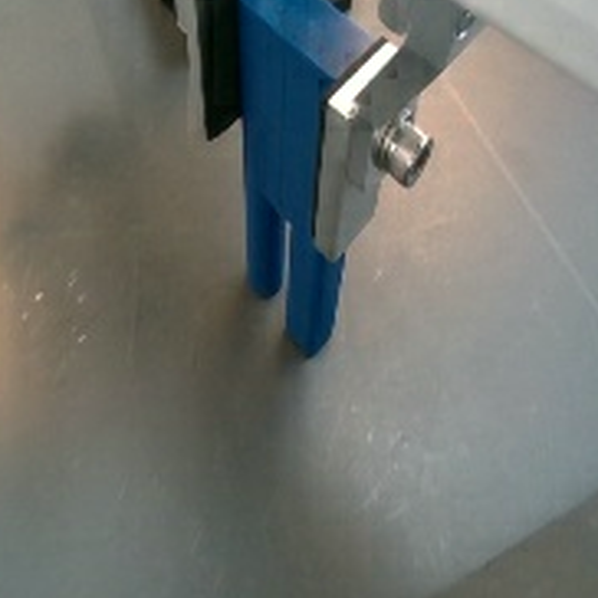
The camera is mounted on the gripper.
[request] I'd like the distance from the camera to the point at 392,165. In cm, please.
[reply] 11.1 centimetres or so.
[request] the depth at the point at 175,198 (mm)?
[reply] Roughly 222 millimetres.
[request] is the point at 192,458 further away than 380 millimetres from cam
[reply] no
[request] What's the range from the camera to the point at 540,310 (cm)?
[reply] I'd say 21.5 centimetres.
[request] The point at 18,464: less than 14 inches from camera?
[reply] yes
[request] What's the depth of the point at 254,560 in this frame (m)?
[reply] Approximately 0.170 metres.
